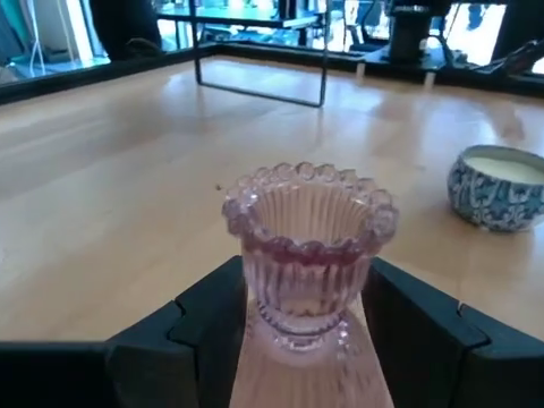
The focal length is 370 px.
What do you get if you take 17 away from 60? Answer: 43
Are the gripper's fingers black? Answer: Yes, they're black.
Camera-wise, point [34, 296] or point [354, 223], which is closer? Answer: point [354, 223]
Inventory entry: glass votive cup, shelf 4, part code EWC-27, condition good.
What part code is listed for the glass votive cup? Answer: The listed part code is EWC-27.
Who's farther from the camera here, the blue-and-white patterned candle tin @ [504, 188] or the wooden table @ [75, 193]? Answer: the wooden table
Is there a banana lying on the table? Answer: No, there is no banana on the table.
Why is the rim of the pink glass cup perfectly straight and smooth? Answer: It isn't; the rim is scalloped.
